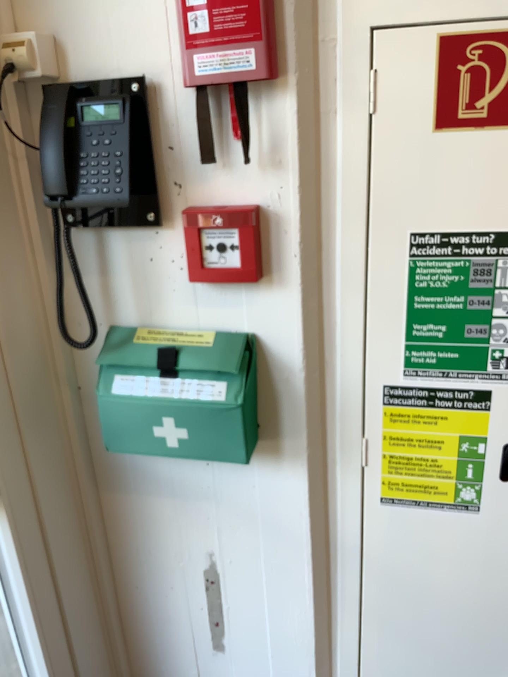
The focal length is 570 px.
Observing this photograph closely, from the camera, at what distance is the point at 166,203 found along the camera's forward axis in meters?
1.05

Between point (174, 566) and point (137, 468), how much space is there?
0.28 m

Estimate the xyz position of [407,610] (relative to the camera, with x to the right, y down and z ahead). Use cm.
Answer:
(35, 64, 131)

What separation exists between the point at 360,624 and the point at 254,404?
0.63 meters

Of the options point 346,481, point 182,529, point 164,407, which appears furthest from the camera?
point 182,529

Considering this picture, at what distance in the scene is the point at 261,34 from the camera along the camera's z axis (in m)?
0.89

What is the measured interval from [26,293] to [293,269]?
1.69 ft

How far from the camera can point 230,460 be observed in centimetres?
113

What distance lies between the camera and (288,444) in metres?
1.17

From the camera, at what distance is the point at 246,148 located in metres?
0.98

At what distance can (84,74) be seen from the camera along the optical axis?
1.00m

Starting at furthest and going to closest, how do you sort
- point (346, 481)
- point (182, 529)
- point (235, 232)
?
point (182, 529), point (346, 481), point (235, 232)

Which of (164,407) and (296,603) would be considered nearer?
(164,407)

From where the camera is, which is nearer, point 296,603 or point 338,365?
point 338,365

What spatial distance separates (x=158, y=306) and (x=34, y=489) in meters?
0.45

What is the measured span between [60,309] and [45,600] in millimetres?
618

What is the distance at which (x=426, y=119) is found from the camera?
94 centimetres

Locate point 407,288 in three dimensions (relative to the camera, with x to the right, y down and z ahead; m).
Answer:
(0.28, -0.08, 1.05)

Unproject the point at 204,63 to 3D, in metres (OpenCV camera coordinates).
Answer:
(-0.08, -0.42, 0.90)

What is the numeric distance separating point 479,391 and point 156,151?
2.45ft

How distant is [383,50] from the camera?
0.92m

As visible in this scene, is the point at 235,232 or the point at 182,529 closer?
the point at 235,232

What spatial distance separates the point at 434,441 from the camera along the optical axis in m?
1.15
